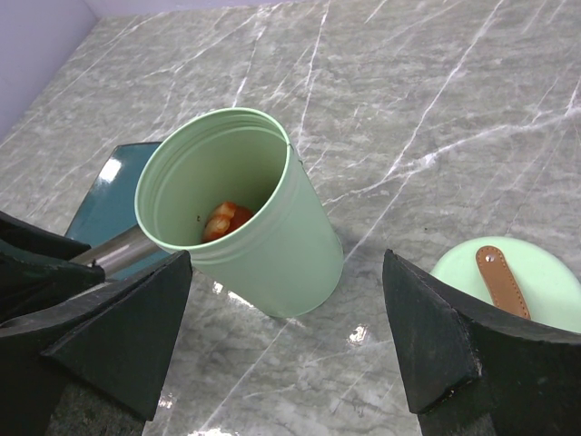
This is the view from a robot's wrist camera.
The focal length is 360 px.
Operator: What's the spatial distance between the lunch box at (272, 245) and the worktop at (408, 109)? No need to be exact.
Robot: ~10 in
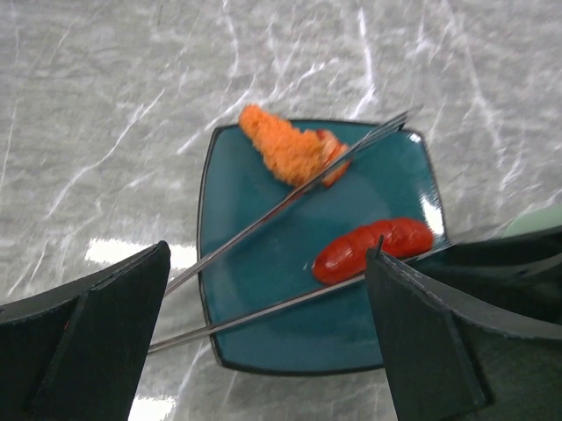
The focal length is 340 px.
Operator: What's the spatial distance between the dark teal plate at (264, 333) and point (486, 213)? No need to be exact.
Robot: ~9 in
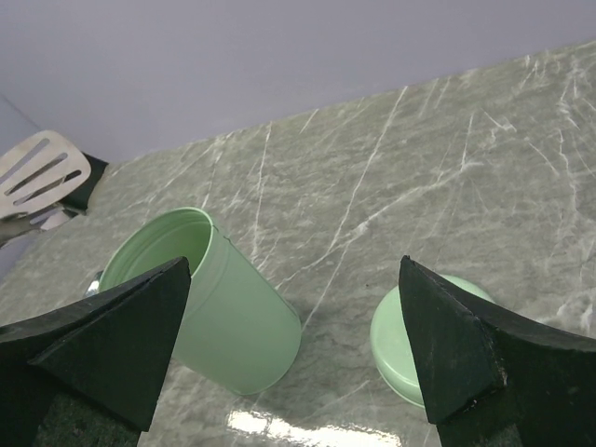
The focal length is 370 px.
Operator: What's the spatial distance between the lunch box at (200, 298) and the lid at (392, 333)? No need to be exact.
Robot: ~6 in
